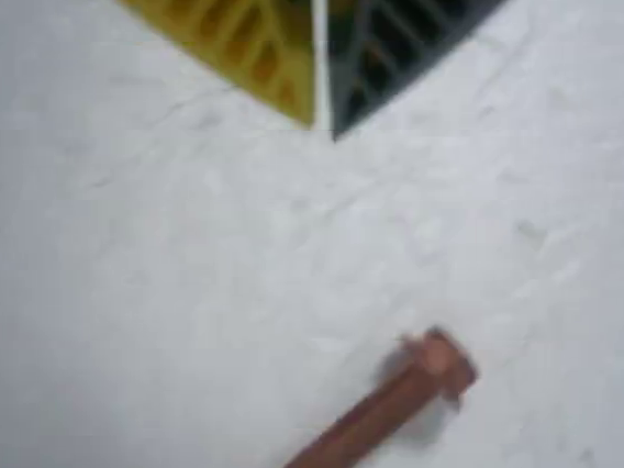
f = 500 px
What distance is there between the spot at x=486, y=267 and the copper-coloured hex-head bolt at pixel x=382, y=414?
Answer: 0.077 metres.
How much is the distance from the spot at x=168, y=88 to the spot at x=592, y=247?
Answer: 0.202 metres.
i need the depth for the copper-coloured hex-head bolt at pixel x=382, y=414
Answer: 0.214 metres.
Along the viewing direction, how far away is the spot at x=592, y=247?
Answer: 0.212 metres.
